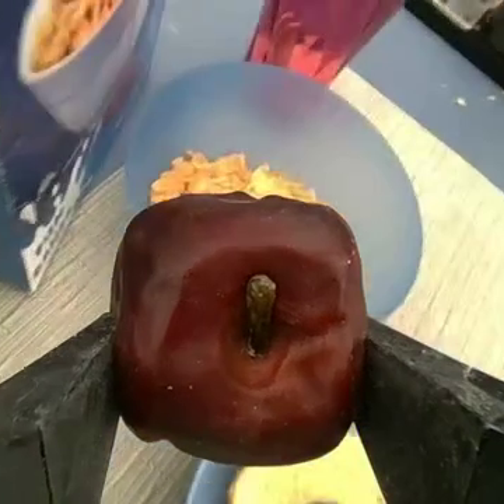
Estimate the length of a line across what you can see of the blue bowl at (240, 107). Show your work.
True span: about 17.2 cm
Edge pixels: (143, 112), (420, 232)
Span in pixels = sqrt((420 - 143)^2 + (232 - 112)^2) = 302 px
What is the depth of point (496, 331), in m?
0.336
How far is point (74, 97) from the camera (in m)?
0.191
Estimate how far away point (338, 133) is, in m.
0.290
